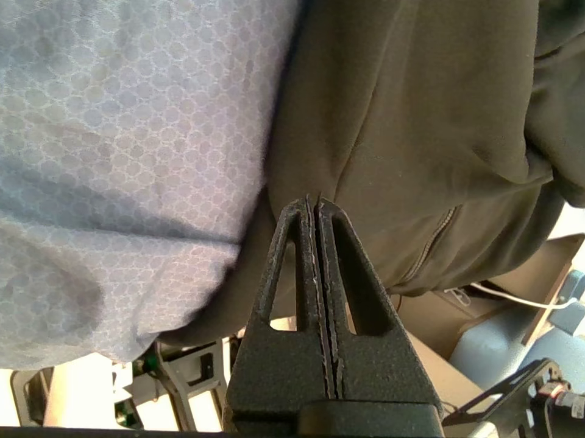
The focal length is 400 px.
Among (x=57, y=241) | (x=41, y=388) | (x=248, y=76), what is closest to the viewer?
(x=57, y=241)

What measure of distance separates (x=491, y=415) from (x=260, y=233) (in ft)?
1.529

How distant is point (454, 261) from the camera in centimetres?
45.8

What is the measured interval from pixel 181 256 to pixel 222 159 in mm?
52

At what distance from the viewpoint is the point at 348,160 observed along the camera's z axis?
8.37 inches

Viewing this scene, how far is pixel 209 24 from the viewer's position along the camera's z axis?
16.3 cm

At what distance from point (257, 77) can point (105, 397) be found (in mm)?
638

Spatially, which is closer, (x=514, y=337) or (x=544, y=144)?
(x=544, y=144)

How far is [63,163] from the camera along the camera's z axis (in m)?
0.153

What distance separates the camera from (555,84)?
275 mm

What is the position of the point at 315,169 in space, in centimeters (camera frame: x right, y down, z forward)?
(1.2, -2.6, 20.8)

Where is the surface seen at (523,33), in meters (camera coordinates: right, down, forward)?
(0.117, -0.094, 0.206)

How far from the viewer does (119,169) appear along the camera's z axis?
0.544 ft

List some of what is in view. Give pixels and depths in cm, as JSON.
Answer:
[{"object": "garment", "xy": [423, 122], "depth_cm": 23.7}]

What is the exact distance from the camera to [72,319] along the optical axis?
173 millimetres

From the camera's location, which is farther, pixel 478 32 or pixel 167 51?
pixel 478 32

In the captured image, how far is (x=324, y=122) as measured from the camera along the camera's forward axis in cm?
19.7

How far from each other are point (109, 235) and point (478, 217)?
1.262 ft
